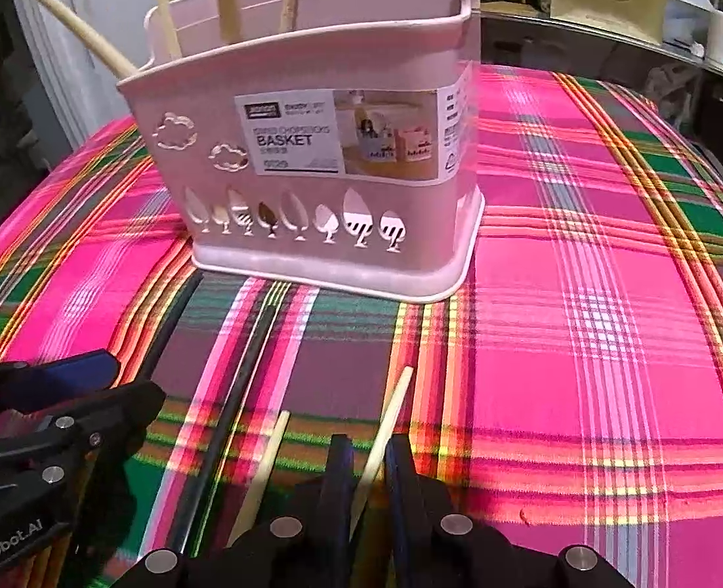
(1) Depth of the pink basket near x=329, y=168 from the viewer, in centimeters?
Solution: Estimated at 13.8cm.
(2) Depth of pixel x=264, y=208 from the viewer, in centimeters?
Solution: Estimated at 16.5cm.
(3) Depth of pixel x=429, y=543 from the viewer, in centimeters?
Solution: Estimated at 7.0cm.
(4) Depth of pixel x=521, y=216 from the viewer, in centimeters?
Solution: Estimated at 19.9cm.
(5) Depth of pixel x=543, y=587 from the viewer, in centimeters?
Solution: Estimated at 5.6cm.
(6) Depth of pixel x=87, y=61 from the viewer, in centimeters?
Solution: Estimated at 78.2cm.
